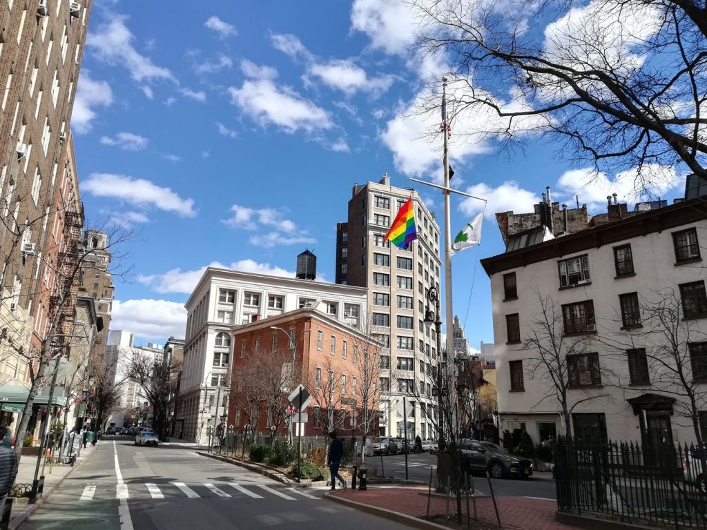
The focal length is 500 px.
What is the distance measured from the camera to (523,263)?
3481 cm

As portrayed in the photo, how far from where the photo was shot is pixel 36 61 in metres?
23.7

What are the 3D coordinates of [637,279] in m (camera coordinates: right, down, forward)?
(16.31, 0.81, 28.80)

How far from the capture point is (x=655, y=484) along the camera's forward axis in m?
10.0

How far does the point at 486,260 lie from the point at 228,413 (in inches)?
1216

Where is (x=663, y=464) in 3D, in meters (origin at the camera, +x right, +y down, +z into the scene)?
(6.18, 3.96, 9.98)

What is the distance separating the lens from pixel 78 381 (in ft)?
136

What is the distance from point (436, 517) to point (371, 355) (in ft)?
97.0

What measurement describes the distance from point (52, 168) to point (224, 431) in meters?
22.3

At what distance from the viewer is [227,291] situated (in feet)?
224

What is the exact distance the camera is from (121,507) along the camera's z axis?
12.1 meters

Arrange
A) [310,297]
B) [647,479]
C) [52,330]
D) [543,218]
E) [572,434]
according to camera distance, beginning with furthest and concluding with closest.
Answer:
1. [310,297]
2. [543,218]
3. [572,434]
4. [52,330]
5. [647,479]

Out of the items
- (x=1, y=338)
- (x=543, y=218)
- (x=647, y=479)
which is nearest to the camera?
(x=647, y=479)

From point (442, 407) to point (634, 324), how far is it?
21.1 m

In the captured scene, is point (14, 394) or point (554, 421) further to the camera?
point (554, 421)

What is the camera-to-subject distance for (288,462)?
71.4ft

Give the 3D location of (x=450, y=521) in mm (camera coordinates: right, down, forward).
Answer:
(2055, 5433, 10625)

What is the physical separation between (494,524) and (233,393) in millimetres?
39226

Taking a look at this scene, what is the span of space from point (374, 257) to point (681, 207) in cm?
5448

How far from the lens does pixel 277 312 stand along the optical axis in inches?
2731

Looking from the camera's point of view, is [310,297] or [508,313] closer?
[508,313]

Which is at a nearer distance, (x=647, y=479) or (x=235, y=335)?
(x=647, y=479)

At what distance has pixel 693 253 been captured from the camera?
26.9 meters
